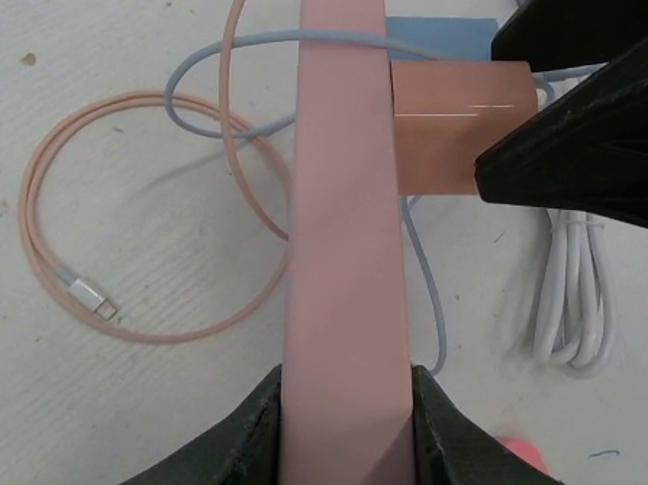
In the comparison between the socket @ [341, 216] and the point at [9, 122], the closer to the camera is the socket @ [341, 216].
Of the two, the point at [308, 162] and the point at [205, 323], the farther is the point at [205, 323].
The estimated depth of the point at [3, 135] from the camera is 26 centimetres.
Depth comparison of the point at [222, 239] and the point at [341, 222]: the farther is the point at [222, 239].
Between the point at [222, 239] and the socket @ [341, 216], the distance is 15 centimetres.
